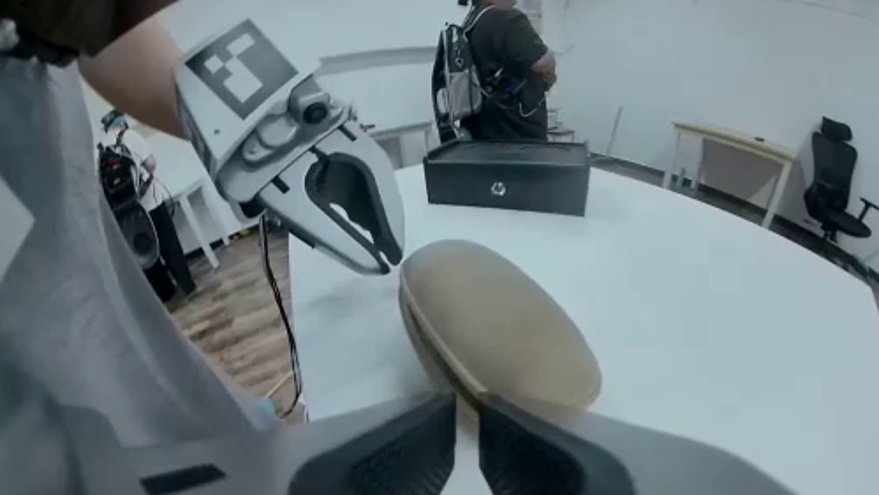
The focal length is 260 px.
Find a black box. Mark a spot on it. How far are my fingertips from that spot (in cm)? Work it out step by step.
Where the fingertips would meet: pixel (448, 383), depth ≈ 10.7 cm
Black box: pixel (504, 180), depth ≈ 37.1 cm
Ahead = object depth - fingertip depth = 37.1 - 10.7 = 26.4 cm
Right of the fingertips ≈ 6.4 cm
Down from the fingertips ≈ -16.6 cm
Distance = √(ahead² + right² + down²) = √(26.4² + 6.4² + (-16.6)²) = 31.8 cm
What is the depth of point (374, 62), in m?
2.41
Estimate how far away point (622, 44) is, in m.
2.56
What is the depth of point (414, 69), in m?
2.65
